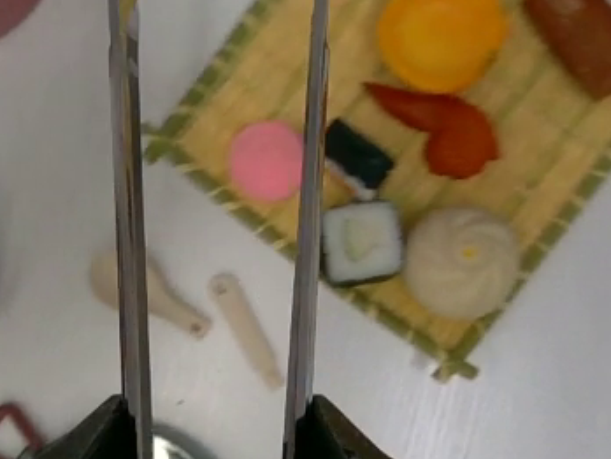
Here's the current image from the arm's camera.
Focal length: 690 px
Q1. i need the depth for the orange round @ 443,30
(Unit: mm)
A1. 354 millimeters

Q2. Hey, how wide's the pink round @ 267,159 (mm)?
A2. 39 millimeters

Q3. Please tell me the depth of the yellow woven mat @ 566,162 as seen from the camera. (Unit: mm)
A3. 371 millimeters

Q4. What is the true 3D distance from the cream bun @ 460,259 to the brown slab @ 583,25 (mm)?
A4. 139 millimeters

